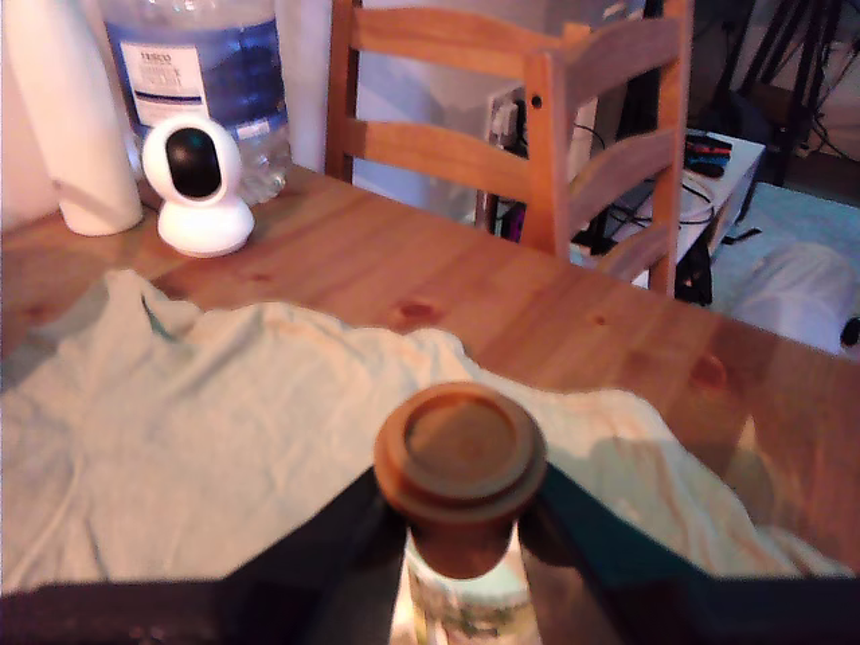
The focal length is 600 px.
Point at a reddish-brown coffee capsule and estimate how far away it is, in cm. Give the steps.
Location: (461, 453)
Opposite edges: (378, 435), (521, 510)
Size in pixels = sqrt((521 - 378)^2 + (510 - 435)^2) = 161 px
Real size: about 2.7 cm
Distance from the camera = focal length * real size / size in pixels = 600 * 2.7 / 161 = 10.1 cm
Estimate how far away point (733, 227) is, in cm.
233.5
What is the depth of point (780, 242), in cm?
226.0
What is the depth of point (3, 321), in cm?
46.4
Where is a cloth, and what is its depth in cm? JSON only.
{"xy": [178, 436], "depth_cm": 37.9}
